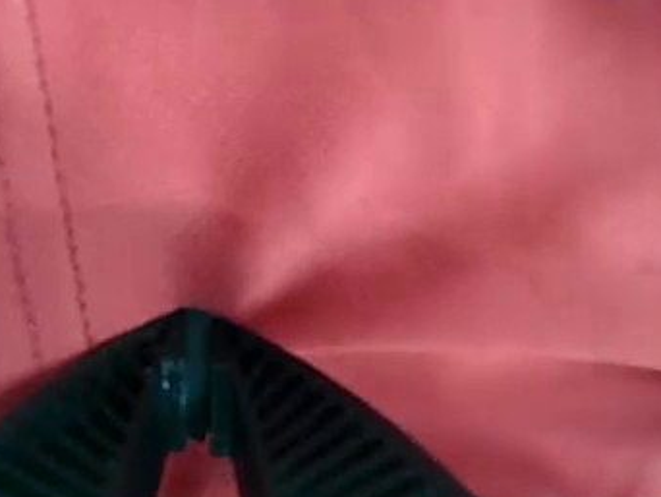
- depth from camera for the red shirt at (x=368, y=95)
Report lengths in centimetres. Roughly is fine.
- ~12 cm
- Check: the spot at (x=478, y=6) nearer than 20 cm to camera? Return a boolean.
- true
- does the spot at (x=321, y=306) sit further than 6 cm away from the lens
Return a boolean.
- true
- Can you measure the red shirt at (x=368, y=95) to the spot at (x=321, y=306) (centimetres)? Roughly is fine.
- ~3 cm
